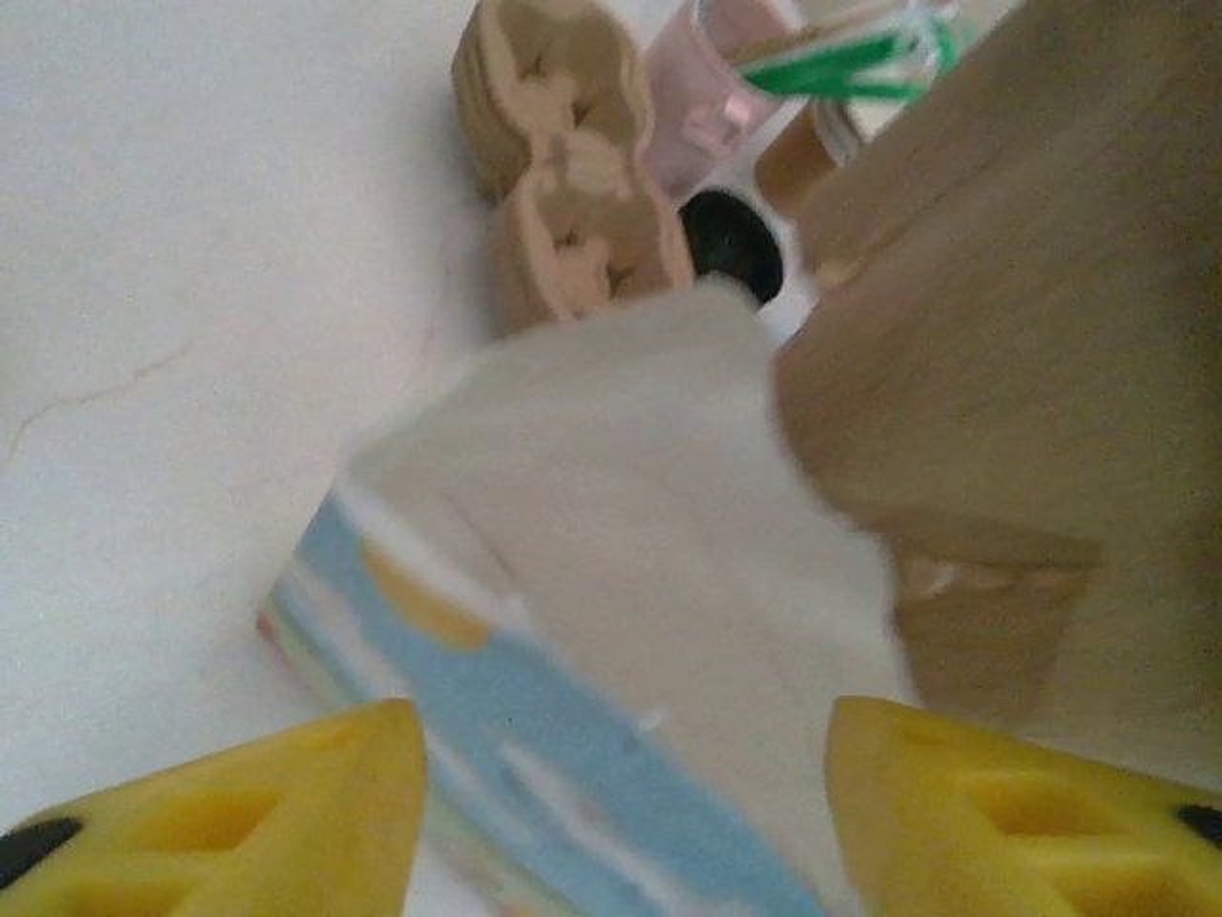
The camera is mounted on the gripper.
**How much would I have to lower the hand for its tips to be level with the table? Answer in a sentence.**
I'd estimate 29.4 centimetres.

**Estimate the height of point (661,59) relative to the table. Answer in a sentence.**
Its height is 8.0 centimetres.

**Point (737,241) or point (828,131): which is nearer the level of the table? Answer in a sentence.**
Point (737,241) is lower.

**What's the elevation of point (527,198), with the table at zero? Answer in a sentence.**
It's 8.1 centimetres up.

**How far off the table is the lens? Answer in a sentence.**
It's 37.9 centimetres up.

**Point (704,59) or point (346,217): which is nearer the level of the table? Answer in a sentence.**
It's point (346,217).

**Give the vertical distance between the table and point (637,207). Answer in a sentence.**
Its height is 7.4 centimetres.

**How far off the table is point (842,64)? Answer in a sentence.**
It's 15.8 centimetres up.

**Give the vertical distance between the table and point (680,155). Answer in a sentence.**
It's 4.9 centimetres up.

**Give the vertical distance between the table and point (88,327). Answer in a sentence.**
It's 0.0 centimetres up.

